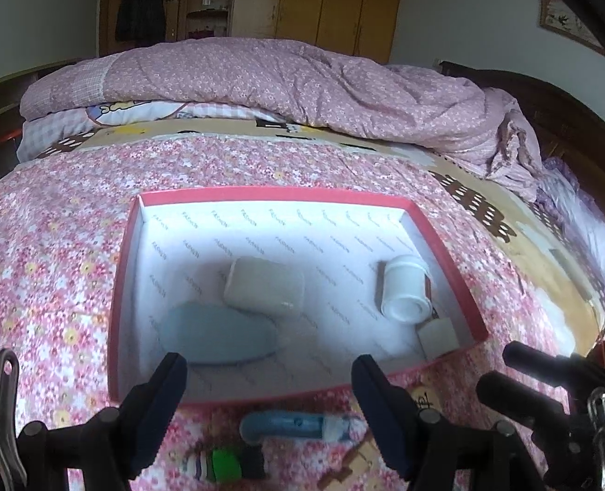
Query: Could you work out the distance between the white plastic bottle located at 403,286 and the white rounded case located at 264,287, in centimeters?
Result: ~10.5 cm
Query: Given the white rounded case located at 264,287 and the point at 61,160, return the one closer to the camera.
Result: That's the white rounded case located at 264,287.
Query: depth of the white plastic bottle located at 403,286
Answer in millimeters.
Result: About 207 mm.
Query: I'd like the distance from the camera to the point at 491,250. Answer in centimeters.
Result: The camera is 36.0 cm from the point at 491,250.
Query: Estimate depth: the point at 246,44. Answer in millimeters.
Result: That's 664 mm.
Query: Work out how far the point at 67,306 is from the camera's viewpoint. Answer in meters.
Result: 0.157 m or so.
